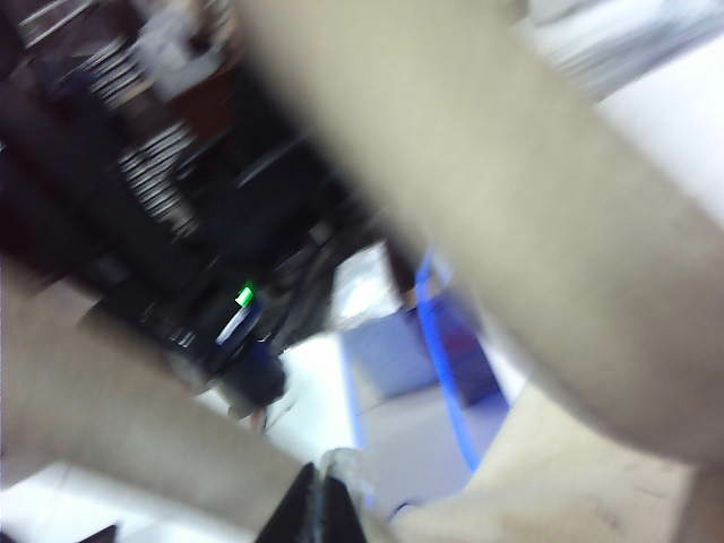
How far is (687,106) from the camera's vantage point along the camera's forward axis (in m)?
0.454

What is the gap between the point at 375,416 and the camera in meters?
1.403

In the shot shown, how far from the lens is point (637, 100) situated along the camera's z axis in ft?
1.594

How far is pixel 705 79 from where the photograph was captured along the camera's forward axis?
456mm

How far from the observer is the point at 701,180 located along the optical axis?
406 mm

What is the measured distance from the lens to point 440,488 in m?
1.173

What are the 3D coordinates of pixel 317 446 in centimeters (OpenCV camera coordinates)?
(-4.2, 14.6, 42.6)

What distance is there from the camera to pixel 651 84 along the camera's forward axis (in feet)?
1.600

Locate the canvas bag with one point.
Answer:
[475,170]

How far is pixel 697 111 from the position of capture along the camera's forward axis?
1.464 ft
